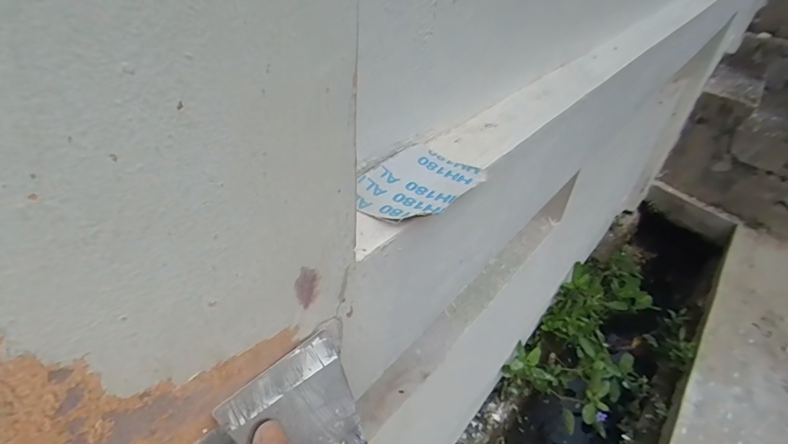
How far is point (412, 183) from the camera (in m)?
0.31
